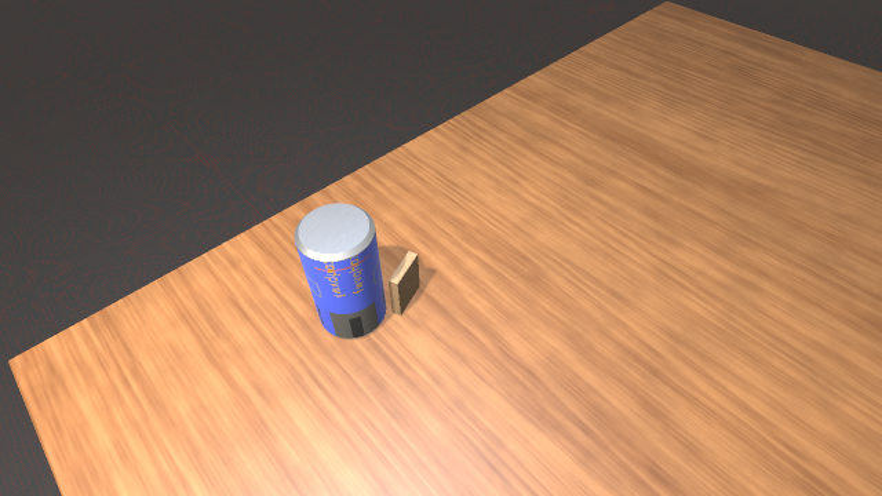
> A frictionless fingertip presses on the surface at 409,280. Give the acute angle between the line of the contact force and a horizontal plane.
1°
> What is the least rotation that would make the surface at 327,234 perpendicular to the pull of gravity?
0°
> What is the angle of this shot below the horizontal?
48°
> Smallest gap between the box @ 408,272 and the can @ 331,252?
0.6 centimetres
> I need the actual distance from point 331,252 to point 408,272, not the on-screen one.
10.2 centimetres
